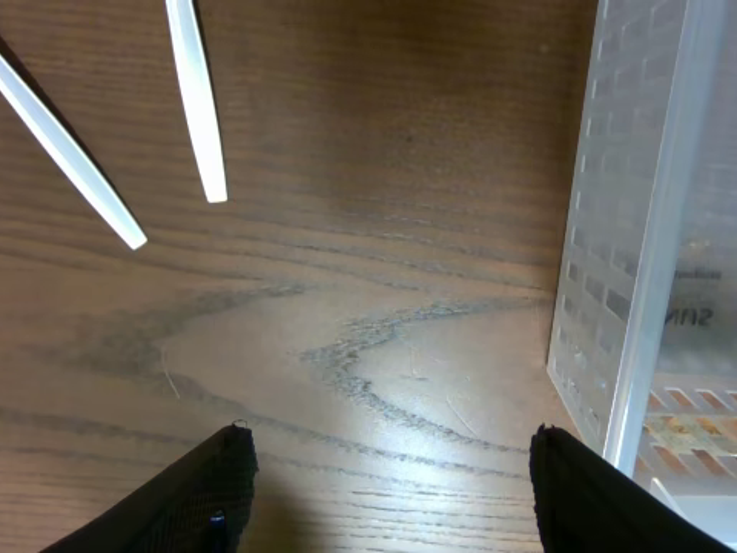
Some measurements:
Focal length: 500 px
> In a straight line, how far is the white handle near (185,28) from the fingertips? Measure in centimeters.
About 17.0 centimeters.
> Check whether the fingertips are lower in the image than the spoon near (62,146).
Yes.
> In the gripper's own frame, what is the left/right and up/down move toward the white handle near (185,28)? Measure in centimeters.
7.5 centimeters to the left, then 7.4 centimeters up.
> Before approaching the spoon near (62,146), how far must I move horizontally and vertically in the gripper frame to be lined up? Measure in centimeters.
12.7 centimeters to the left, then 3.3 centimeters up.
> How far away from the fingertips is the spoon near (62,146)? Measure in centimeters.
About 18.1 centimeters.
